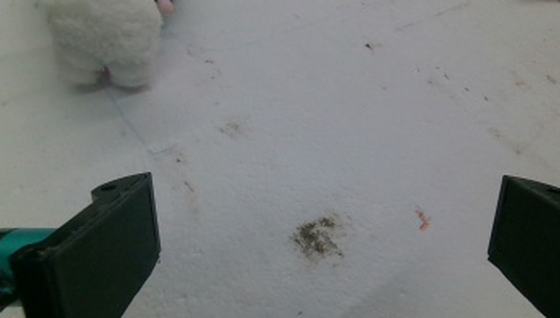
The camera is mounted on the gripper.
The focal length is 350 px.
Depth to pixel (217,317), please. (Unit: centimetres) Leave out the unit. 13.2
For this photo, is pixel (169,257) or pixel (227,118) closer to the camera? pixel (169,257)
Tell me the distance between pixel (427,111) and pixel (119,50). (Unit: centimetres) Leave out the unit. 17.8
